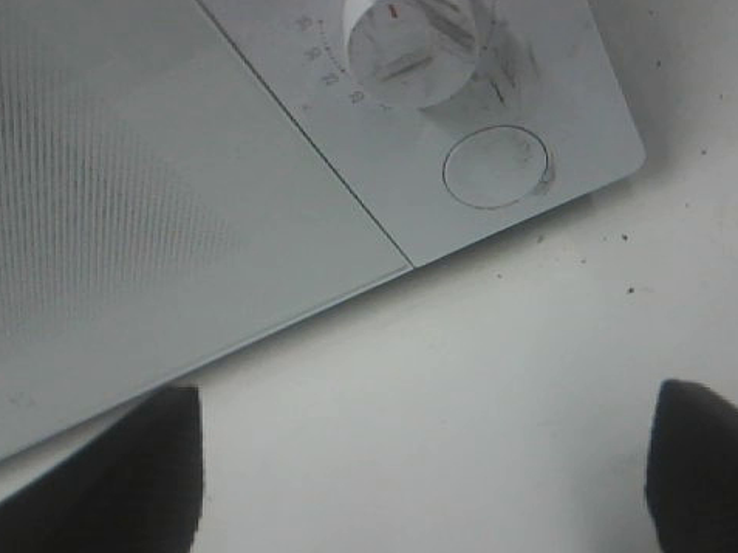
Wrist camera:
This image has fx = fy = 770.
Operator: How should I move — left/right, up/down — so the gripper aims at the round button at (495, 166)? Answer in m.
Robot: 0.027 to the right, 0.002 up
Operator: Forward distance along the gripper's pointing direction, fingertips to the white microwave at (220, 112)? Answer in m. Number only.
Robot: 0.132
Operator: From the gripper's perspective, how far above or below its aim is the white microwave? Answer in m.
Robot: 0.024 up
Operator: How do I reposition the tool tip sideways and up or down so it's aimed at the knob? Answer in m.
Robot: 0.002 to the left, 0.052 up
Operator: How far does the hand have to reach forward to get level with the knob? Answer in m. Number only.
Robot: 0.108
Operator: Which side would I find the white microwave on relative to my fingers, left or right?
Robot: left
